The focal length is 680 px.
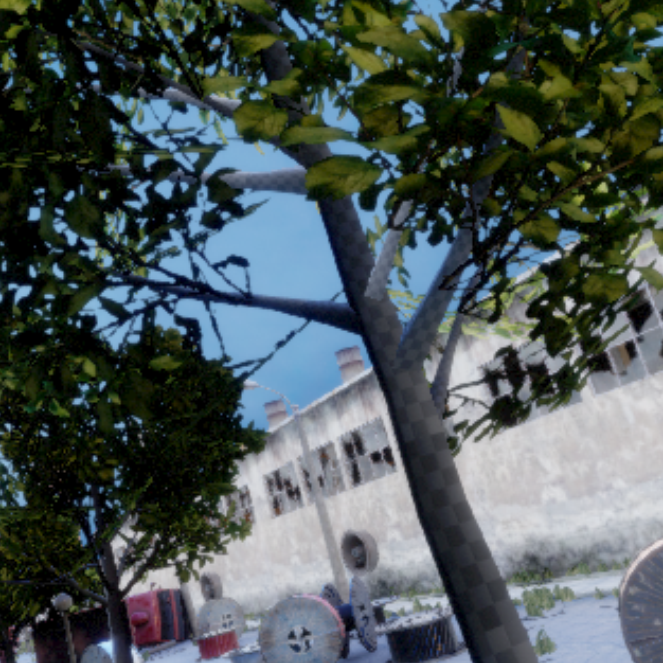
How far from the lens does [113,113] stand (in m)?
3.16

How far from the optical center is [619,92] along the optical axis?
2.27 meters

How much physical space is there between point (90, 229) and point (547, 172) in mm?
2342

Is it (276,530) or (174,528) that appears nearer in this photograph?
(174,528)

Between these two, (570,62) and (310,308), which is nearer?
(570,62)

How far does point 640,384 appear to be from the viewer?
20.6 metres

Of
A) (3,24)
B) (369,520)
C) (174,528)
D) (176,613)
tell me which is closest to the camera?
(3,24)

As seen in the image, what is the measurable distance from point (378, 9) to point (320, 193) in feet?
2.17

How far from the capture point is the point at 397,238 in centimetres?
344

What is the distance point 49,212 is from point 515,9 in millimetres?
2451

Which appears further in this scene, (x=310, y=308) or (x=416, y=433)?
(x=310, y=308)

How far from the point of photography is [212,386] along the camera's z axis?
1147 cm

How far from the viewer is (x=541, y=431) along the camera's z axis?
23481 millimetres

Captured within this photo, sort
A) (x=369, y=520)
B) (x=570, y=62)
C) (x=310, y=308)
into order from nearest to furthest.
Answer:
1. (x=570, y=62)
2. (x=310, y=308)
3. (x=369, y=520)

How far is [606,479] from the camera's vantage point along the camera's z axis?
847 inches

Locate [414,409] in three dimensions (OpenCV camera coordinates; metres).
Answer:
(0.40, 0.40, 3.34)

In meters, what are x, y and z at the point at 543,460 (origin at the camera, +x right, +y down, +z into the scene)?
(7.28, 4.59, 23.42)

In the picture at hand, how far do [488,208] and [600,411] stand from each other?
66.9 feet

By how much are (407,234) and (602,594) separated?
15479mm

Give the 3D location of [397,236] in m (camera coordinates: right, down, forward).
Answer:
(0.32, -0.45, 3.44)

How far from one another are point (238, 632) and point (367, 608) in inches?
529

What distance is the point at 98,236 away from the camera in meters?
3.70

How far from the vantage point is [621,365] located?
79.6 feet
